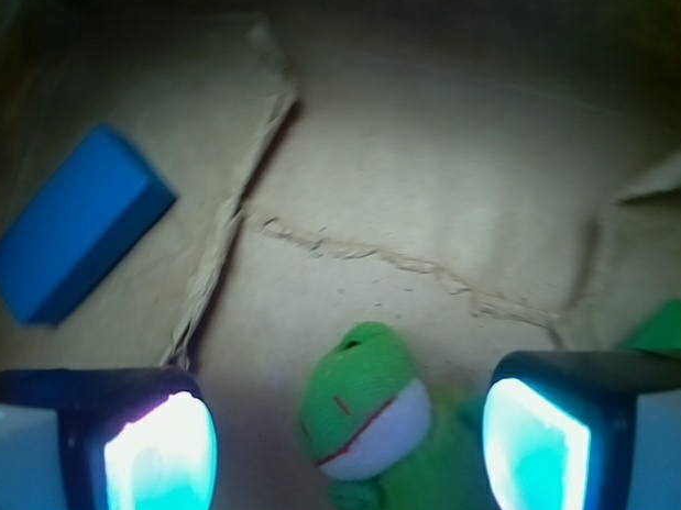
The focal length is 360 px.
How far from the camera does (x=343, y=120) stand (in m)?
0.115

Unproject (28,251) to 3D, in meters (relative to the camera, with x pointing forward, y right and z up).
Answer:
(0.106, -0.100, 0.001)

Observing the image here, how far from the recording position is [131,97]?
0.123 metres

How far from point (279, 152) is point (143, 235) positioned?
52 mm

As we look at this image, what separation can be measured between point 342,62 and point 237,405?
111 mm

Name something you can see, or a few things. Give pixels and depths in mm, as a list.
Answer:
- green animal (372, 417): 79 mm

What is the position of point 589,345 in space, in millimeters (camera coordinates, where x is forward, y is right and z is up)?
(99, 69, -25)

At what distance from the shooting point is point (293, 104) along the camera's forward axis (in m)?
0.116

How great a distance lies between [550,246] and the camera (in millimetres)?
105

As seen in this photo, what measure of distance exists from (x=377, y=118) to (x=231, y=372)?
0.090 meters

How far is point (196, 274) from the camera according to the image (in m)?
0.109

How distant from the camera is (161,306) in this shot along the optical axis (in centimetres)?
10.9

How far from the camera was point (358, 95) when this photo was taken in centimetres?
11.5

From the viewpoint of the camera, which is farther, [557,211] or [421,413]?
[557,211]

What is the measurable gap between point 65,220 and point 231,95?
6.6 centimetres

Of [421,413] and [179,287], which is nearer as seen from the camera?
[421,413]

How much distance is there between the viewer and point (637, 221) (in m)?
0.100
